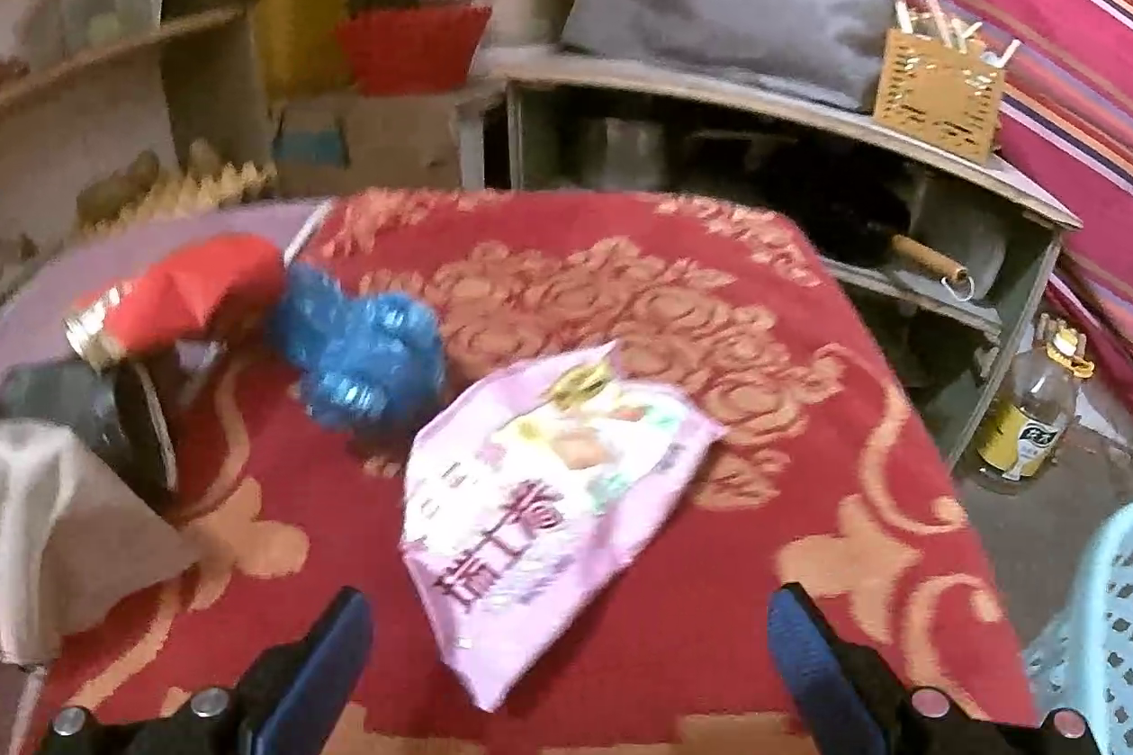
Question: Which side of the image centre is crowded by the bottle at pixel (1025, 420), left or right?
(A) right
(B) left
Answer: A

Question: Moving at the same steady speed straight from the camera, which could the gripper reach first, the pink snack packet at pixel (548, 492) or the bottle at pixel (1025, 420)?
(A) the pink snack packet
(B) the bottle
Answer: A

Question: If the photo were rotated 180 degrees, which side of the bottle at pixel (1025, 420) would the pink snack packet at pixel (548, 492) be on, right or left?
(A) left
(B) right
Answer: B

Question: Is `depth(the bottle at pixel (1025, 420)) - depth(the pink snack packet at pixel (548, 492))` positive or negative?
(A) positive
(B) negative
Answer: A

